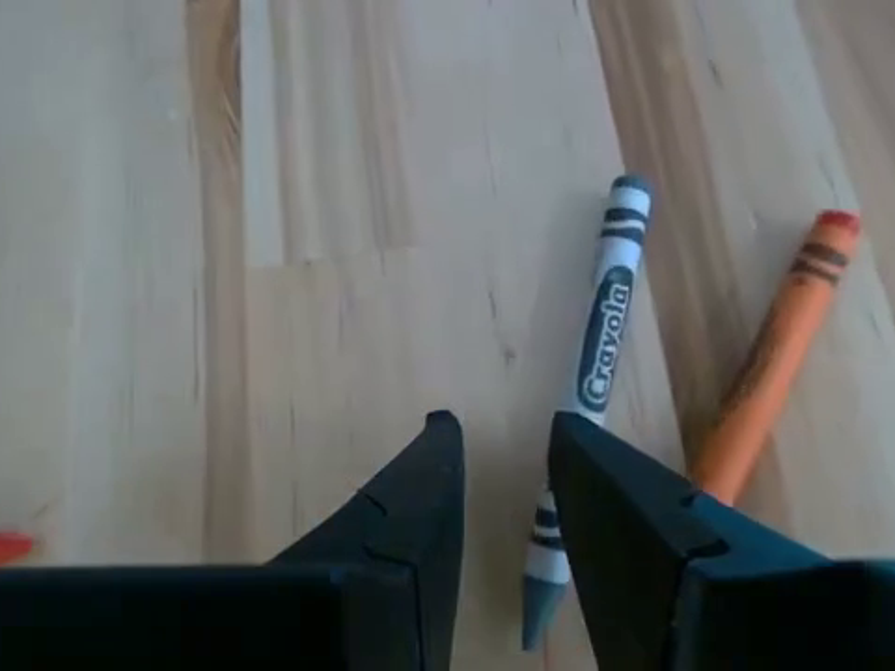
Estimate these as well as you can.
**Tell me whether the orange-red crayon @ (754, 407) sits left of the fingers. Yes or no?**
No

